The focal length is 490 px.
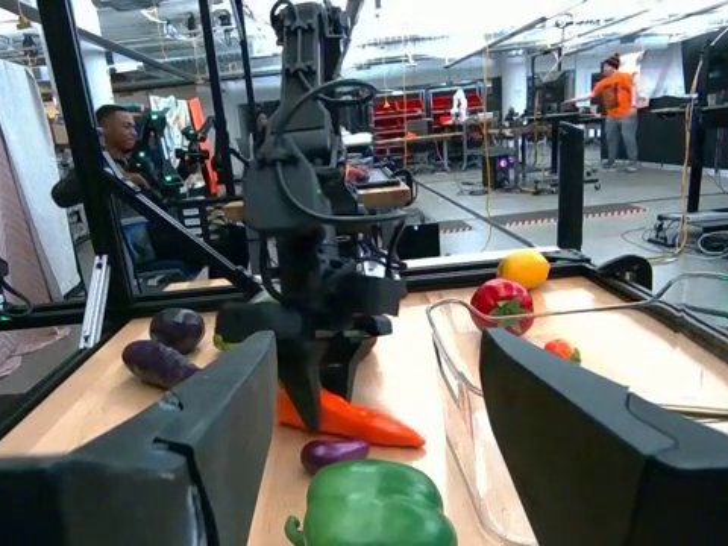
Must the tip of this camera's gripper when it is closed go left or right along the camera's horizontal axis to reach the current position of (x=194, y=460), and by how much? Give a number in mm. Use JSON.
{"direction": "left", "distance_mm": 23}

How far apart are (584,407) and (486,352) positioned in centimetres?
3.4

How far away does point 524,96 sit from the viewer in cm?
493.7

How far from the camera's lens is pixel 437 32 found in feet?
15.117

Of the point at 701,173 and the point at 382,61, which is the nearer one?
the point at 701,173

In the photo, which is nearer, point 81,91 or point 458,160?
point 81,91

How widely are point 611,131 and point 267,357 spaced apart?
17.607 feet

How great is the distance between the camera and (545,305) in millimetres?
671

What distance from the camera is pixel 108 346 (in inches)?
26.72

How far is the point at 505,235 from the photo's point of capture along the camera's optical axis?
12.132ft

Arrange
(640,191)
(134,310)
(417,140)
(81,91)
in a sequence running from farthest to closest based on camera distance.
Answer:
(417,140), (640,191), (134,310), (81,91)

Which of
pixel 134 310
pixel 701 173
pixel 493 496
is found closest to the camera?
pixel 493 496

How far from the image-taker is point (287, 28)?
470 millimetres

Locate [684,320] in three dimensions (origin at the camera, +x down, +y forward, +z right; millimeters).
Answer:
(52, 564, 349)

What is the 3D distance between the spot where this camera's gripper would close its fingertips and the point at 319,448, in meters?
0.295

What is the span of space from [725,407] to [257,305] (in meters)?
0.382

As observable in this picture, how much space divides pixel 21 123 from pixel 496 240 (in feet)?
10.892

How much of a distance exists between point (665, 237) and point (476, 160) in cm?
208.8

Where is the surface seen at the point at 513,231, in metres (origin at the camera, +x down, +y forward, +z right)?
(-0.316, 3.820, 1.116)

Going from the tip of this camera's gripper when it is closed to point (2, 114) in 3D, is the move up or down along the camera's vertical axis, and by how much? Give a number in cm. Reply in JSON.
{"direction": "up", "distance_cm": 101.3}

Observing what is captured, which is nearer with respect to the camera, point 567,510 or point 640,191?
point 567,510

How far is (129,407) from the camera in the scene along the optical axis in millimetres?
511

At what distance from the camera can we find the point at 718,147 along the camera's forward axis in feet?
12.156

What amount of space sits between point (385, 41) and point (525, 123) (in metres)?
1.544

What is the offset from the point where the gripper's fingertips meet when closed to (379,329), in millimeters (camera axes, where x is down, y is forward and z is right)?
(35, 353, 12)

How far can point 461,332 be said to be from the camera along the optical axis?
59.0cm

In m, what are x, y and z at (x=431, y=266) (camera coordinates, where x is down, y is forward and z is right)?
(-0.012, 0.845, 0.111)
